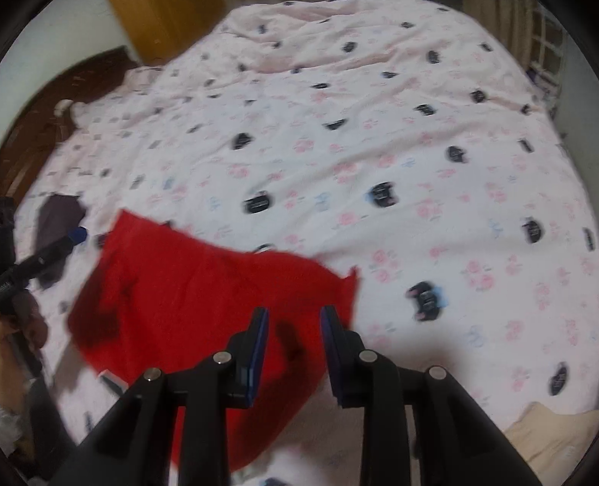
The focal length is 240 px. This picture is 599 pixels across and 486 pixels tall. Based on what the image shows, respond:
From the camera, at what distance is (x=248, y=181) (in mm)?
268

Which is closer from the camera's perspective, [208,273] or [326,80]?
[208,273]

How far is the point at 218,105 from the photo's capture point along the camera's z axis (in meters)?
0.43

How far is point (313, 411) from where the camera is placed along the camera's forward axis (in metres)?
0.14

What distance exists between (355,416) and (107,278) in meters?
0.32

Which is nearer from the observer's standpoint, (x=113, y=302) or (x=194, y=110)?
(x=113, y=302)

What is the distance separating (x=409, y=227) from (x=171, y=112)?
699 mm

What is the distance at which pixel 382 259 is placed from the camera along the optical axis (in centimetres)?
18.8

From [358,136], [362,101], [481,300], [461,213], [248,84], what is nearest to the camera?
[481,300]

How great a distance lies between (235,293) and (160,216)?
18.3 cm

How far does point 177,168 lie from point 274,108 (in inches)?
7.22

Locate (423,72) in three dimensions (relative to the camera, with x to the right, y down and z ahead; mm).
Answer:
(228, -315, 299)

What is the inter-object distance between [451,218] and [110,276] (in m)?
0.39

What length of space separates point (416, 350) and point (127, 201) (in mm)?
469

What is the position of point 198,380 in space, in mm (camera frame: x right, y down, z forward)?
(-32, 44, 60)

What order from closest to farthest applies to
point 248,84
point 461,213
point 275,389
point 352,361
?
point 352,361, point 275,389, point 461,213, point 248,84

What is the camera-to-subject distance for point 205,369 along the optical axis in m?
0.07

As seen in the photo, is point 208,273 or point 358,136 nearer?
point 208,273

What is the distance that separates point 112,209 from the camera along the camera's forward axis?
34.7 cm

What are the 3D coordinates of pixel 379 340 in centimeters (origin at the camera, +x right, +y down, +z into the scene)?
(6.0, 7.2, 15.7)

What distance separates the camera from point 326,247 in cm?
20.4

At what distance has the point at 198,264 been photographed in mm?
213

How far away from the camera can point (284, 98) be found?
13.73 inches
